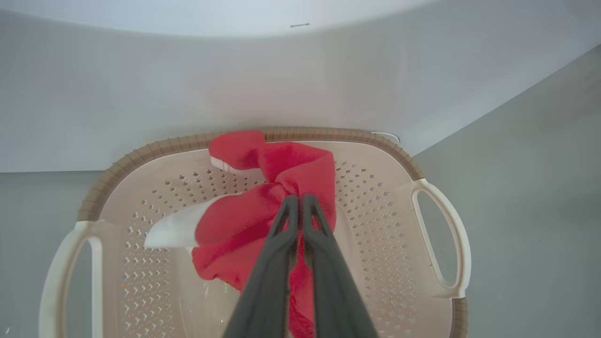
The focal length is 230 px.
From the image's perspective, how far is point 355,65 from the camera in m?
0.153

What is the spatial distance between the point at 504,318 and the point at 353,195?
14.99 inches

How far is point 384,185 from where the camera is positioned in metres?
0.252

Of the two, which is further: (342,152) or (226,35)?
(342,152)

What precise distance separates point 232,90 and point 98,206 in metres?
0.147

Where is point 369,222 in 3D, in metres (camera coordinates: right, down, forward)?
(0.085, 0.072, 0.276)

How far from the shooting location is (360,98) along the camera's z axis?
18.9 cm

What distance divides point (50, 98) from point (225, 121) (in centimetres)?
11.6

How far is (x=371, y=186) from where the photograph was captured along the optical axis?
10.35 inches

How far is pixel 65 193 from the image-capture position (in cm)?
28.3

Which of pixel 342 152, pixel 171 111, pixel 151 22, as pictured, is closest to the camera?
pixel 151 22

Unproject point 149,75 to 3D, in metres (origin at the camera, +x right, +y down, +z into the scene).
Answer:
(-0.093, -0.054, 0.140)

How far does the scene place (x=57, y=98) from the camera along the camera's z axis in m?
0.147

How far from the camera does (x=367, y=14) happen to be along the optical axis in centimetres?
12.1

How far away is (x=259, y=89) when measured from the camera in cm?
16.5

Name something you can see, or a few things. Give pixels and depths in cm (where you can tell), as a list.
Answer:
- red garment (234, 229)
- basket (328, 134): 23.1 cm

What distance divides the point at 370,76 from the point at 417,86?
1.84 inches

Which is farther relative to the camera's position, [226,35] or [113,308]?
[113,308]
